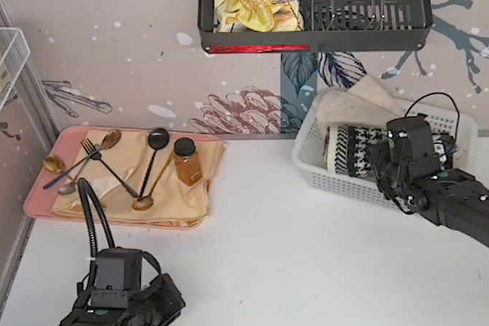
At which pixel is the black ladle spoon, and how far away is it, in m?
(159, 139), 1.216 m
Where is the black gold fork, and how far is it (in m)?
(89, 148), 1.202 m
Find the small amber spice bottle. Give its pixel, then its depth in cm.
(188, 170), 109.9 cm
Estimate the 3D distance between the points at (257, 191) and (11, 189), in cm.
52.8
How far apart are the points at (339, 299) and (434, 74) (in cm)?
55.7
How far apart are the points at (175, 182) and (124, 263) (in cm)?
43.2
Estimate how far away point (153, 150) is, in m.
1.201
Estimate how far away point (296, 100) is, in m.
1.220
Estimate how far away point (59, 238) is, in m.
1.087
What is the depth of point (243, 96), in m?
1.208
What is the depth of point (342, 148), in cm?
97.9
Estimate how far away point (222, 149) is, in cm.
118.4
